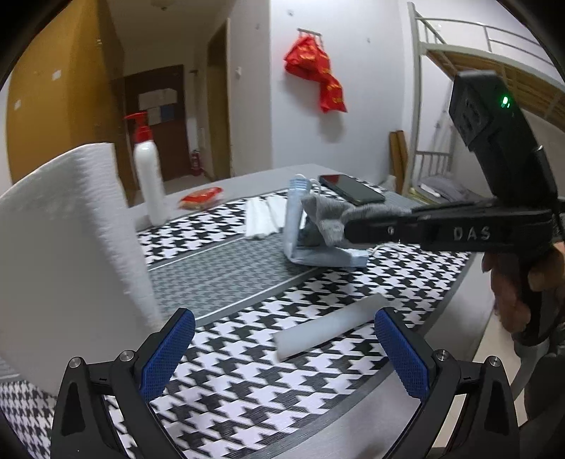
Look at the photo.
Give the depth of the point at (281, 129) relative to the camera.
a) 187.9 centimeters
b) 126.6 centimeters
c) 278.8 centimeters
d) 413.7 centimeters
Answer: b)
Give the depth of the checked cloth near (247, 388) relative to the camera.
a) 12.8 centimeters
b) 7.4 centimeters
c) 22.2 centimeters
d) 38.4 centimeters
Answer: a)
Give the depth of the small white foam strip near (328, 328) relative to the camera.
a) 16.1 centimeters
b) 7.6 centimeters
c) 33.9 centimeters
d) 3.6 centimeters
Answer: a)
Give the depth of the folded blue mask near (318, 254) relative to the camera.
a) 21.7 centimeters
b) 43.3 centimeters
Answer: a)
Give the depth of the point at (190, 180) relative to the camera.
a) 625.5 centimeters
b) 82.2 centimeters
c) 318.0 centimeters
d) 161.6 centimeters
Answer: c)
